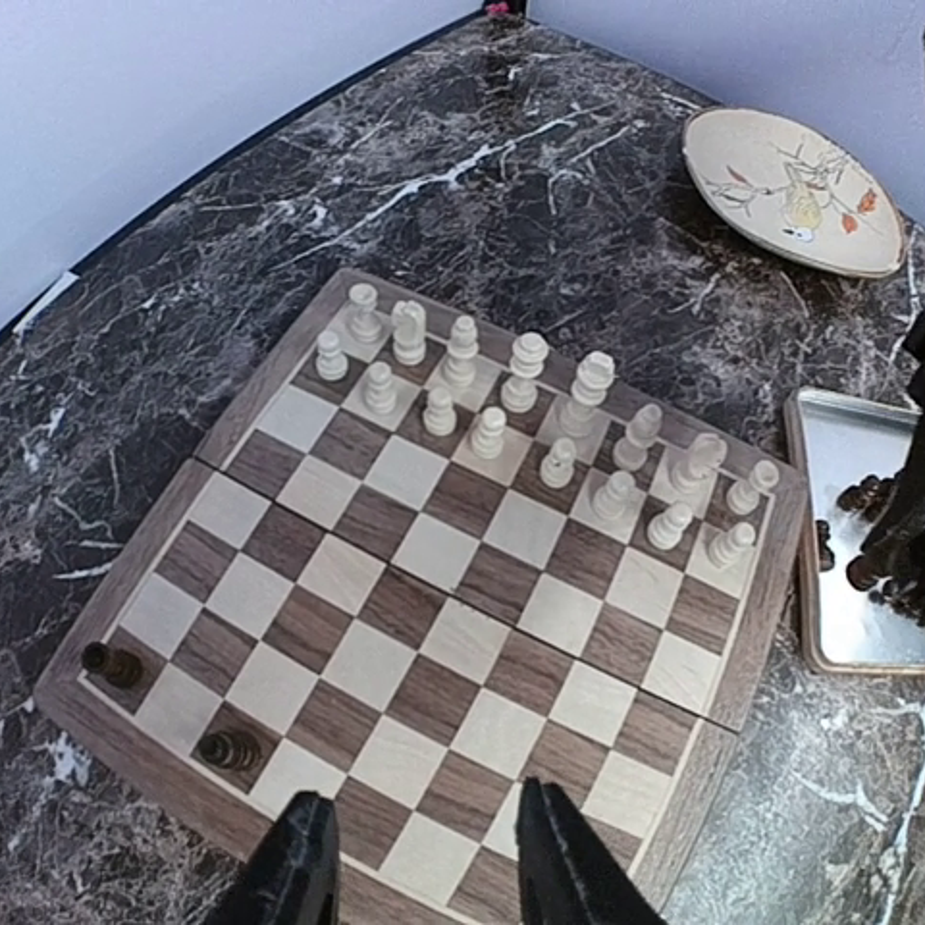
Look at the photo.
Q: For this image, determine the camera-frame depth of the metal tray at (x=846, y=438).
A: The z-distance from the camera to the metal tray at (x=846, y=438) is 34.7cm.
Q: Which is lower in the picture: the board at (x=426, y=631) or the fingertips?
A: The fingertips are lower in the picture.
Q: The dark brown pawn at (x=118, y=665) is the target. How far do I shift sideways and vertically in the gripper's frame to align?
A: To center the dark brown pawn at (x=118, y=665) on the tool axis, the gripper moves 12.8cm left and 9.3cm down.
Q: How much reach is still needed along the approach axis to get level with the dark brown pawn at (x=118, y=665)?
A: The forward distance from the fingertips along the tool axis to the dark brown pawn at (x=118, y=665) is 13.3cm.
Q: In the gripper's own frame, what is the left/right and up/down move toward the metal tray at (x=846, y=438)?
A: The in-plane displacement from the gripper axis to the metal tray at (x=846, y=438) amounts to 26.2cm right and 3.9cm down.
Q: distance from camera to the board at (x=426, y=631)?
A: Along the camera's viewing axis, the board at (x=426, y=631) is 27.6cm out.
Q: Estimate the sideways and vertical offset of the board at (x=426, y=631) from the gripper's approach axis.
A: The in-plane displacement from the gripper axis to the board at (x=426, y=631) amounts to 0.2cm right and 8.9cm down.
